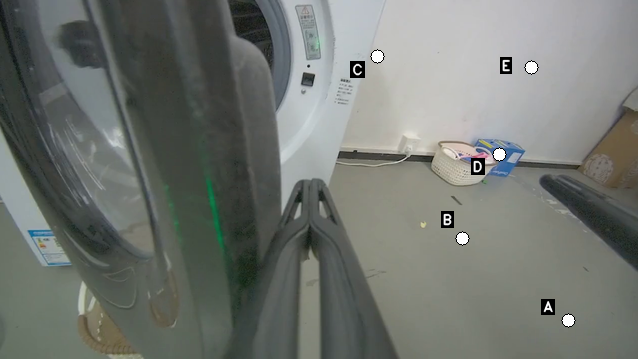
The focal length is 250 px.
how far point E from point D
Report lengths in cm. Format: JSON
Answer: {"value_cm": 47.5}
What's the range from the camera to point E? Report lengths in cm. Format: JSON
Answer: {"value_cm": 121.7}
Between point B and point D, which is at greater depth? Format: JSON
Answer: {"value": "point D"}
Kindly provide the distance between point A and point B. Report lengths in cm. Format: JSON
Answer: {"value_cm": 37.0}
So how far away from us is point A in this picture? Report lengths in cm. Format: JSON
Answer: {"value_cm": 71.6}
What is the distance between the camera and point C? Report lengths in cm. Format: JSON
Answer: {"value_cm": 98.1}
